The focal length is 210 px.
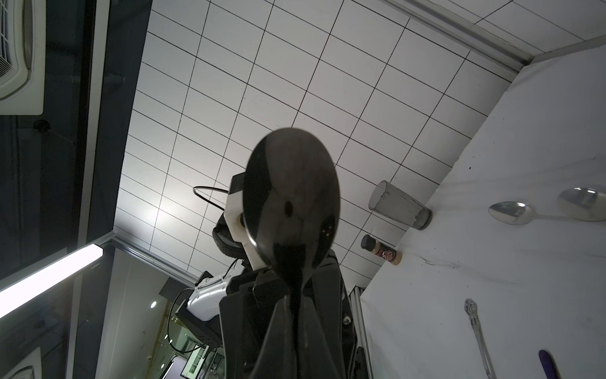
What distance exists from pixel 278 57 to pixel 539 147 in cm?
58.4

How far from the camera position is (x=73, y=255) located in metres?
0.578

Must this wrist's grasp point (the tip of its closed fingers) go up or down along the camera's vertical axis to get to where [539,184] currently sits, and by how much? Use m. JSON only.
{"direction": "up", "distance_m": 0.057}

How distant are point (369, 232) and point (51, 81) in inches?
80.77

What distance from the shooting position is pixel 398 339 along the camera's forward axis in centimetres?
46.9

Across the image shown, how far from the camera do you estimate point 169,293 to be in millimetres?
895

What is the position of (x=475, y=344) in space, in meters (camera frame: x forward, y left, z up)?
(0.320, -0.274, -0.218)

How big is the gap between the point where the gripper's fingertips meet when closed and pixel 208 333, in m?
0.405

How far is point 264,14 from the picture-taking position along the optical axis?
0.567m

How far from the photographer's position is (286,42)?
57.9 centimetres

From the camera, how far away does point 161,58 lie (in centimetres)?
63.2

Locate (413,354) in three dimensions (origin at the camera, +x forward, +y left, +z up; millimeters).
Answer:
(414, -235, -301)

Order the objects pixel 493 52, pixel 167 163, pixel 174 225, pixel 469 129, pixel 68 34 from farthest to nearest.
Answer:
1. pixel 68 34
2. pixel 174 225
3. pixel 167 163
4. pixel 469 129
5. pixel 493 52

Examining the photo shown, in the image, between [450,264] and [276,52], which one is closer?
[450,264]

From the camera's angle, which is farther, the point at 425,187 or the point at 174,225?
the point at 174,225

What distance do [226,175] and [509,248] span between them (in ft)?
2.257

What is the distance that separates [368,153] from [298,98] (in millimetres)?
256

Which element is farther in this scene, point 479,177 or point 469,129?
point 469,129

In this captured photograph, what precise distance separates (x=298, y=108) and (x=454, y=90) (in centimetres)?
41.5

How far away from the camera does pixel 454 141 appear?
0.587m

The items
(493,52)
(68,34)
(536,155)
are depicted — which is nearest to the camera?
(536,155)

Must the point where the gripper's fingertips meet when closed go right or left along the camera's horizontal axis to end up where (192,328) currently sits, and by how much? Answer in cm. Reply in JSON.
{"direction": "left", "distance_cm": 19.6}

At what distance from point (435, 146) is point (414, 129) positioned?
7.6 cm

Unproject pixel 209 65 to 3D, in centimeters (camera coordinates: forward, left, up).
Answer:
(62.0, 24.9, 33.7)

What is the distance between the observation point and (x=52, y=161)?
4.867 feet

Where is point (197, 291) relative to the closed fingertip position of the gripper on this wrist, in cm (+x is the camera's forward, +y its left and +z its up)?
(32.0, 19.1, -13.5)

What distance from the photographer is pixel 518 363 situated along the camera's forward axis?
0.868 ft
